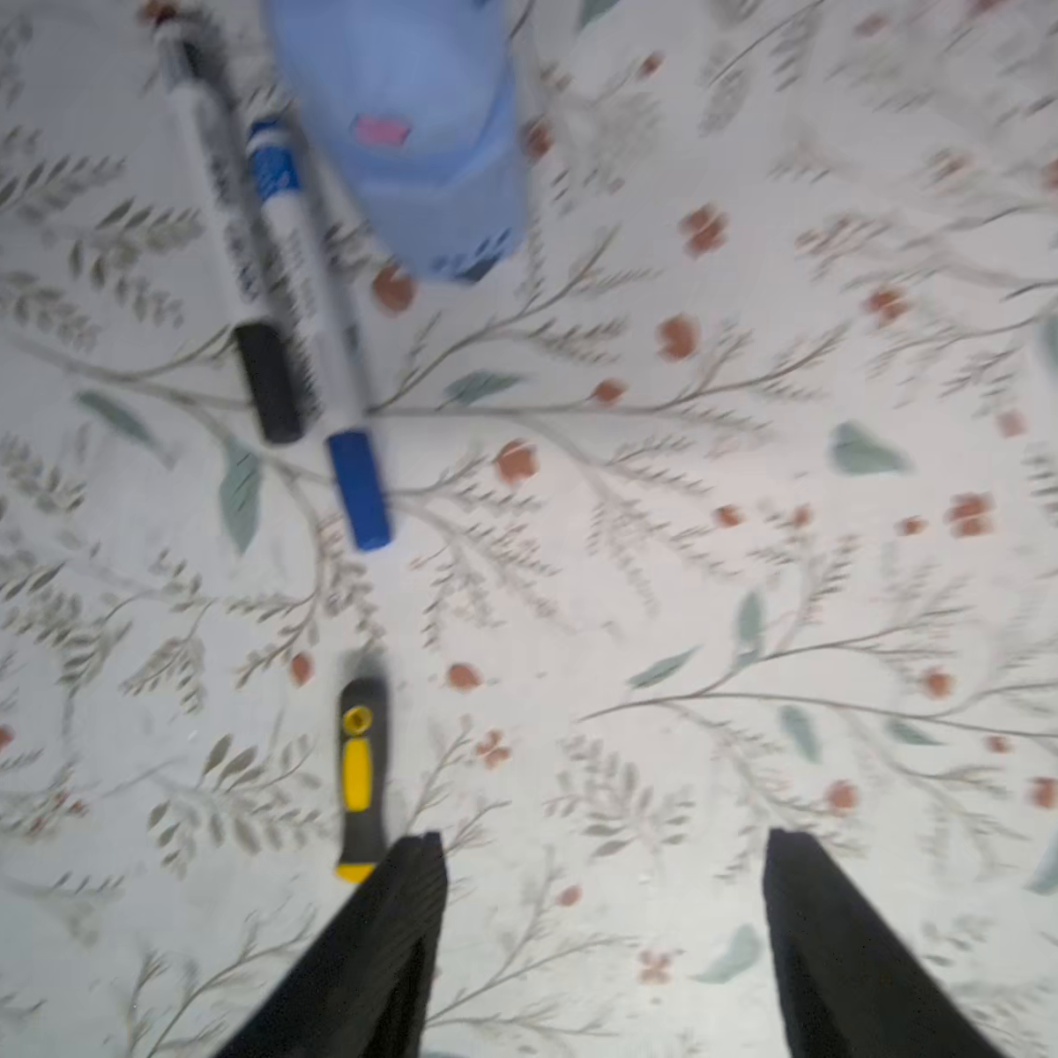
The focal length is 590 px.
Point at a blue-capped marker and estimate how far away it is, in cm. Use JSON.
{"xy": [335, 394], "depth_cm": 19.7}
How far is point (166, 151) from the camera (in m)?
0.211
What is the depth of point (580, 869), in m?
0.208
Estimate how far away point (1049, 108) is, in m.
0.230
